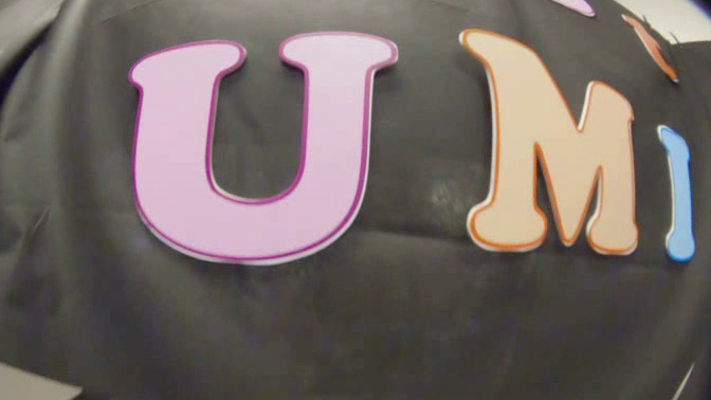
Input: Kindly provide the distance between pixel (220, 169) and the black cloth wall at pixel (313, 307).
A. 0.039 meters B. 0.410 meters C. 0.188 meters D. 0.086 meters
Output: C
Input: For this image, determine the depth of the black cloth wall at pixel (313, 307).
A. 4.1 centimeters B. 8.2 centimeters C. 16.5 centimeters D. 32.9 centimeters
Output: D
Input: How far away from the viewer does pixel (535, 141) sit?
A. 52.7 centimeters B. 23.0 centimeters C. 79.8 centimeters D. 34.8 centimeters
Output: D
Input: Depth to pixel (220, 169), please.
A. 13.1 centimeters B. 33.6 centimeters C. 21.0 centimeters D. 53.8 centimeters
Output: B
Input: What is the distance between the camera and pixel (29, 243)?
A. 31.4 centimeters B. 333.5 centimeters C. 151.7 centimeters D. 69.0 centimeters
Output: A
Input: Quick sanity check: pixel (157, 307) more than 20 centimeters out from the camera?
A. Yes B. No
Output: A
